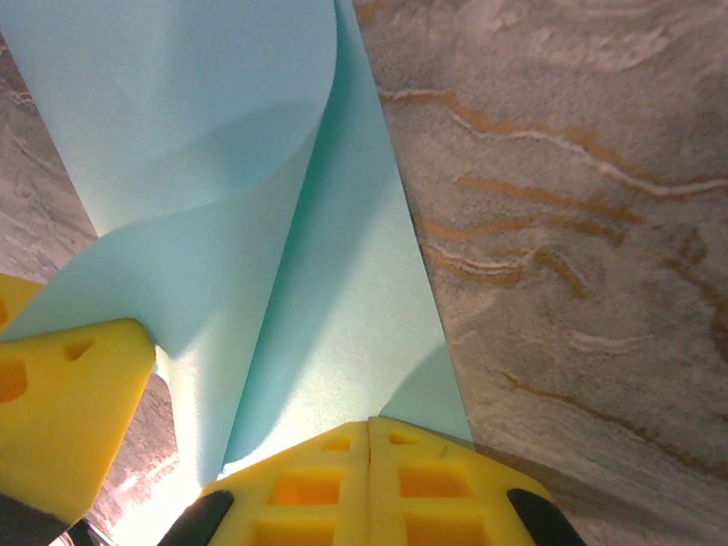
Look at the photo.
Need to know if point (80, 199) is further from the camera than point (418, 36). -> yes
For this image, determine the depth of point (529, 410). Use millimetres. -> Around 70 mm.
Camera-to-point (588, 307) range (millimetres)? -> Point (588, 307) sits about 59 mm away.
